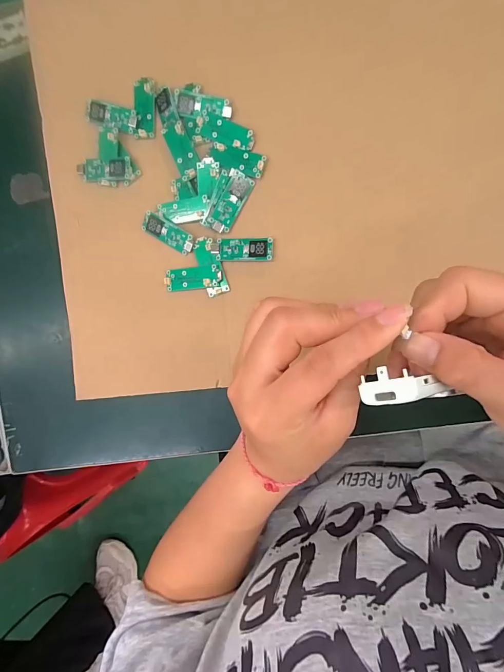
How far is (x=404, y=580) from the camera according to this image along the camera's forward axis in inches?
7.65

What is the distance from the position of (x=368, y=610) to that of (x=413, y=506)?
0.255 feet

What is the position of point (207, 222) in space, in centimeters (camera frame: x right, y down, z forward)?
(-3.8, -9.6, 29.0)

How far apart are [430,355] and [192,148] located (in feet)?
0.84

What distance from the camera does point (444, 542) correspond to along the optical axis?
0.21 meters

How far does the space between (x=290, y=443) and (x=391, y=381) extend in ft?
0.18

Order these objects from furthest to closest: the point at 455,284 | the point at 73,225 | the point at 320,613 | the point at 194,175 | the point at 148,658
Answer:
the point at 73,225, the point at 194,175, the point at 148,658, the point at 320,613, the point at 455,284

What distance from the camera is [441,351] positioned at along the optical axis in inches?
5.67

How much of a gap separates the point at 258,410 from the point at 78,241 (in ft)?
0.88

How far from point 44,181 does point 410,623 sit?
1.427 ft

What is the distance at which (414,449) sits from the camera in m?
0.33

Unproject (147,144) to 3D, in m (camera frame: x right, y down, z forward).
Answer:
(-0.093, -0.171, 0.306)

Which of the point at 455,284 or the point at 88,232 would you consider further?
the point at 88,232

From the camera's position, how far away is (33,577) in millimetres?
1072

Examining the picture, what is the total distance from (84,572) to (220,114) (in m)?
1.37

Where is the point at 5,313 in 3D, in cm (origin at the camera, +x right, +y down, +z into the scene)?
(-24.8, -2.2, 34.7)

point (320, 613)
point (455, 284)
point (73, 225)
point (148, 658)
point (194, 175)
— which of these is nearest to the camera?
point (455, 284)

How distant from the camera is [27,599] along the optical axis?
3.483 feet

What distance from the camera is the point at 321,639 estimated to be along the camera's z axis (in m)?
0.18

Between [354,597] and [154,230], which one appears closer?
[354,597]

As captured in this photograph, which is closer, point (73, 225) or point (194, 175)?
point (194, 175)

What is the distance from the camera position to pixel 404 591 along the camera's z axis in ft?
0.62

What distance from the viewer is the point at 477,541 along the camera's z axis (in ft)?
0.68
